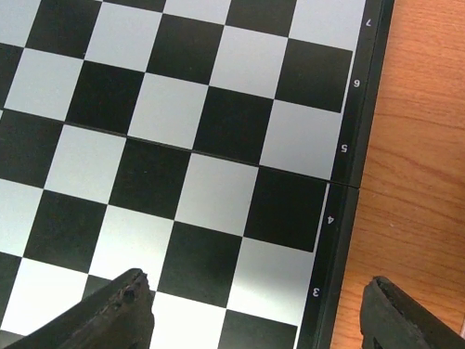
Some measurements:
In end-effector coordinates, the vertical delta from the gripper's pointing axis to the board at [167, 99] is 21 mm up.
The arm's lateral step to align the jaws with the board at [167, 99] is 44 mm left.
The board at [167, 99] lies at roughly 172 mm from the camera.
